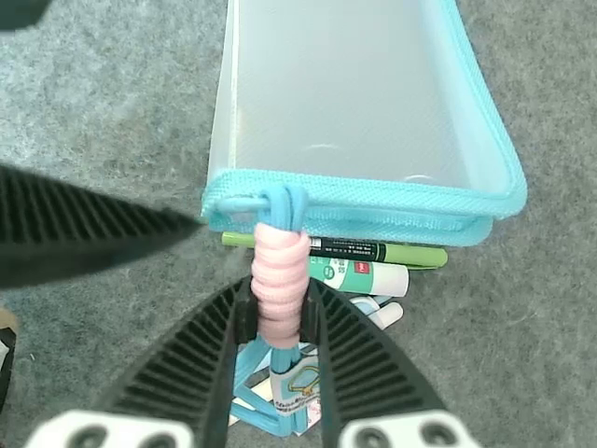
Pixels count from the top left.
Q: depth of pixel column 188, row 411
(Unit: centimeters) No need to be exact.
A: around 8 cm
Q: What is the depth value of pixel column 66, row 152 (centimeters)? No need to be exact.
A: around 26 cm
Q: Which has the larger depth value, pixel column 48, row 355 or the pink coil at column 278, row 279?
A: pixel column 48, row 355
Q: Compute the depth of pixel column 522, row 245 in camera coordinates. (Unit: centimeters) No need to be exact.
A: around 28 cm
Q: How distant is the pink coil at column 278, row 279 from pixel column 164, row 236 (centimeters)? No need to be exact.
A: around 3 cm
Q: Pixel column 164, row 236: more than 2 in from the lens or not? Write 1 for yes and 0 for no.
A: 1
